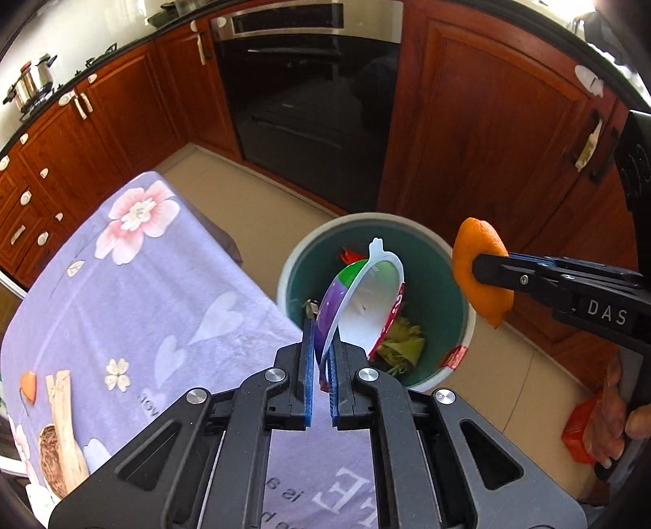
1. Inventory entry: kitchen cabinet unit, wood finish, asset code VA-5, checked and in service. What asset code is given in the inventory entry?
VA-5
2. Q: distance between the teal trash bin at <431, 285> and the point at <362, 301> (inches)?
About 9.9 inches.
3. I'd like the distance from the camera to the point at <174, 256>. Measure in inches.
About 9.6 inches.
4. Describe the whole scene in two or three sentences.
A black gripper is at work in a kitchen with reddish-brown wooden cabinets, a built-in oven and a tiled floor. Beside it is a table with a lilac floral cloth, and an open bin stands on the floor. A hand and a second black tool gripping something orange are visible on the right.
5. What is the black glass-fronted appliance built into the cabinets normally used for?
It is an oven, normally used for baking and roasting food.
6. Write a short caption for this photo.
Gripper holding a container over a bin
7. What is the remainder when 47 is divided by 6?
The remainder is 5, because 6 times 7 is 42.
